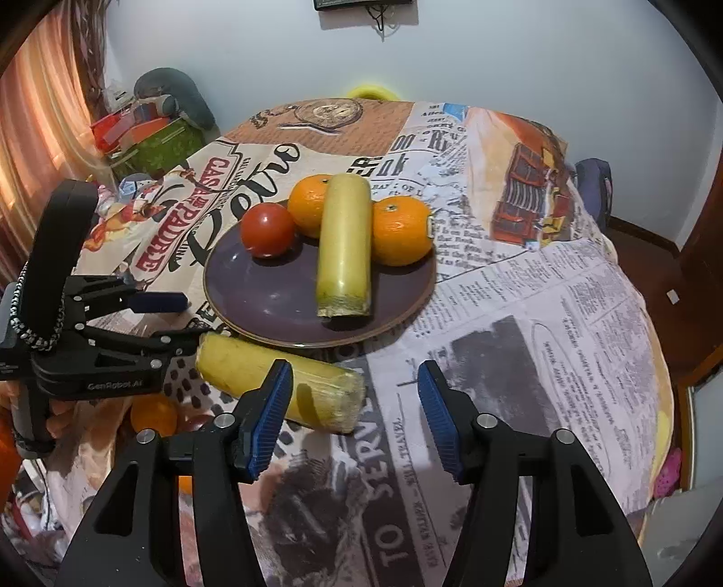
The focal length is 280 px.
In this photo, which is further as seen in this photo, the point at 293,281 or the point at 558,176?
the point at 558,176

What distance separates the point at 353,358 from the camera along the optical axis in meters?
0.180

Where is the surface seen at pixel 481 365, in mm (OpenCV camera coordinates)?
(85, 44, 168)

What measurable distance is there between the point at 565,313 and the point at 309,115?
0.508 meters

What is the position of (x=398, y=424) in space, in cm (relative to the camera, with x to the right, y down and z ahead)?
(2.6, 7.4, 15.2)

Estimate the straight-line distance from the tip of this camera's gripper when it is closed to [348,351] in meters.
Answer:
0.054

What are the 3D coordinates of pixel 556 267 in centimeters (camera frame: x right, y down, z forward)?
(18.8, -2.9, 20.7)

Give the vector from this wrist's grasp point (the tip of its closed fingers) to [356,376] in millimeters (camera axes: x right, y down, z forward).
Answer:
(1, 5, 15)

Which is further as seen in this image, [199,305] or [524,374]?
[199,305]

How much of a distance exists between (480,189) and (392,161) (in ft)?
0.406

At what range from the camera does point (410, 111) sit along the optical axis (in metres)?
0.436

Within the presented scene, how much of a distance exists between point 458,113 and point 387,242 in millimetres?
373

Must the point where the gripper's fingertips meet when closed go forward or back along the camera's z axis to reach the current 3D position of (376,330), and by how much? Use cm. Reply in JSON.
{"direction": "forward", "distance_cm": 4.2}

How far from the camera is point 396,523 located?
11.5 centimetres

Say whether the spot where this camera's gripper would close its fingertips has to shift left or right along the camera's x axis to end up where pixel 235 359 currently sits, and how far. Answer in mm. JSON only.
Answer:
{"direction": "left", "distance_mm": 70}

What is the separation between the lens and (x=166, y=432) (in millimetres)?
137

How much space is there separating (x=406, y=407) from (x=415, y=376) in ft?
0.072

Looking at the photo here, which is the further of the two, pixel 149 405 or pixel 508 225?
pixel 508 225

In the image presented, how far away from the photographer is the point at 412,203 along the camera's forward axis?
21.0cm

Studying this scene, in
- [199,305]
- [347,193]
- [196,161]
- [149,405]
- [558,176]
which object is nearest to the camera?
[149,405]

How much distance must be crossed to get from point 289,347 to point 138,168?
153.5 centimetres

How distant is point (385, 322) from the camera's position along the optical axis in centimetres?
17.7

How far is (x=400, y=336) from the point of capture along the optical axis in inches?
7.45

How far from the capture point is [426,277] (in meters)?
0.207

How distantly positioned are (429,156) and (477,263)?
0.646 ft

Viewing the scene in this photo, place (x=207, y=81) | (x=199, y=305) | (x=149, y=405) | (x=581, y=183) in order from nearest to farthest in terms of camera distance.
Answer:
(x=149, y=405)
(x=199, y=305)
(x=581, y=183)
(x=207, y=81)

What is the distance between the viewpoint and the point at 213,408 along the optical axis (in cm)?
16.2
